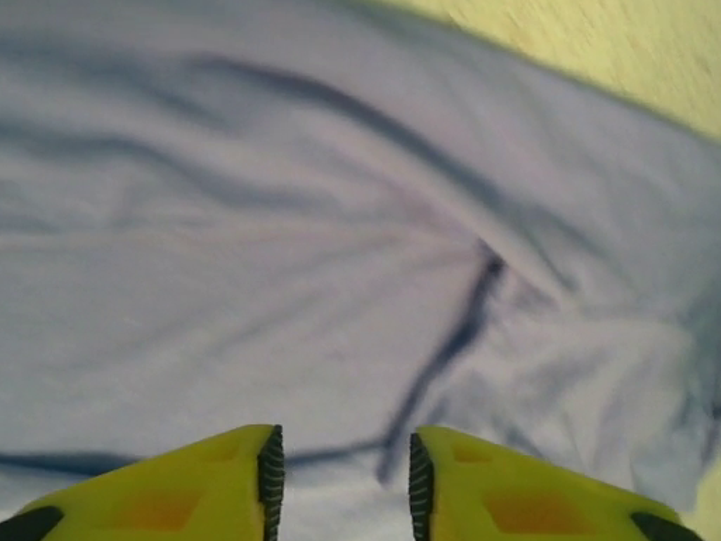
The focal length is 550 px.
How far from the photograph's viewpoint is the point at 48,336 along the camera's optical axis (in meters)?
0.178

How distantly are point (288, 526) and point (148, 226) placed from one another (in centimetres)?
15.0

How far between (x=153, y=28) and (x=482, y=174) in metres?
0.151

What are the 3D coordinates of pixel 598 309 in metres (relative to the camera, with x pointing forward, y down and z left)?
(0.318, 0.022, -0.136)

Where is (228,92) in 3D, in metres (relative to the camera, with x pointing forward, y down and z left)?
(0.186, -0.062, 0.046)

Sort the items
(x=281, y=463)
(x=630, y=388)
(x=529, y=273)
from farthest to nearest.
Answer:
(x=630, y=388), (x=529, y=273), (x=281, y=463)

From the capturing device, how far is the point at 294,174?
206 mm

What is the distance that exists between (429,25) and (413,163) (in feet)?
0.181

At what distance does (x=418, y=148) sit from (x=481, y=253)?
64 mm

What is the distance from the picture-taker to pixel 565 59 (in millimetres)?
257

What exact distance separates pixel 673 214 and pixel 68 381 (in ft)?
1.087

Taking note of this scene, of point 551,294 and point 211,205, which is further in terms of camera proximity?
point 551,294

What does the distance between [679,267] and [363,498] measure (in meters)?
0.242

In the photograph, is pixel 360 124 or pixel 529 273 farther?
pixel 529 273

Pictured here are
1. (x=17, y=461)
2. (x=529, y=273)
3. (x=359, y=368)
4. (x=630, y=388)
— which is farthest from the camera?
(x=630, y=388)

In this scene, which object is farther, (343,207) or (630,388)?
(630,388)

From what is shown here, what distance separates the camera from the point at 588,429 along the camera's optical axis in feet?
1.122

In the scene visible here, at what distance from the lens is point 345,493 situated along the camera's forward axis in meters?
0.259

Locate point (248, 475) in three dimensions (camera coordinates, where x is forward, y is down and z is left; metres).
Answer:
(0.071, 0.027, 0.015)

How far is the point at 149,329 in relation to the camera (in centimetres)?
19.4

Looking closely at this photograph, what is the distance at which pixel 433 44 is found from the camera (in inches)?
8.68

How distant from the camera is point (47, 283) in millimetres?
173

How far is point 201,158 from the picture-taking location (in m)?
0.187
